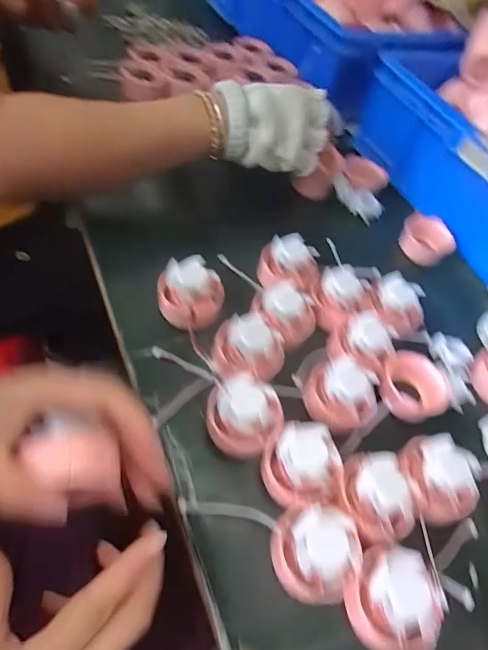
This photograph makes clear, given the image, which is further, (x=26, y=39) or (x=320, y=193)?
(x=26, y=39)

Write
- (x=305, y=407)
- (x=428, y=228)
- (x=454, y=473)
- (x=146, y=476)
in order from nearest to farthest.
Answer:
1. (x=146, y=476)
2. (x=454, y=473)
3. (x=305, y=407)
4. (x=428, y=228)

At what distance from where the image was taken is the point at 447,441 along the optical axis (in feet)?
1.070

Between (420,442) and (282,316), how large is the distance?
5.73 inches

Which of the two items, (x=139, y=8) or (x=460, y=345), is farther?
(x=139, y=8)

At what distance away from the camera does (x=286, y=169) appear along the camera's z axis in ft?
1.500

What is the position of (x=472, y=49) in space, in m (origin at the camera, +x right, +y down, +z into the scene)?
(0.280, -0.337, 0.540)

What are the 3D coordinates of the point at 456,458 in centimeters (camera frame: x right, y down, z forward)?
(15.4, 9.7, 32.1)

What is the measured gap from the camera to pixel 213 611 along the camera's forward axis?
26.5 centimetres

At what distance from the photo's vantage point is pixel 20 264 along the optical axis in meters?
0.570

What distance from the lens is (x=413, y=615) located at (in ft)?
0.843

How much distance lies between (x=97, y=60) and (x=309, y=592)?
0.600 meters

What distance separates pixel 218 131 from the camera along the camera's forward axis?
413 mm

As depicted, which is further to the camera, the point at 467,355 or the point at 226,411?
the point at 467,355

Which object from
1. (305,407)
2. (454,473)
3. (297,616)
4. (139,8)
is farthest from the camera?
(139,8)

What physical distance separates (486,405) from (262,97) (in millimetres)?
352

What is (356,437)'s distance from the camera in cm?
35.1

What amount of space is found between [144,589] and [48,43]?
626 millimetres

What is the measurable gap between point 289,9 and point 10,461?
74.1cm

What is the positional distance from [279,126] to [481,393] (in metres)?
0.314

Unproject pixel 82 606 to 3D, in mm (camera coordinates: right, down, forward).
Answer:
(-80, 140, 220)

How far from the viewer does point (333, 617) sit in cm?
28.8

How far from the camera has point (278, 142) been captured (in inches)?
17.41
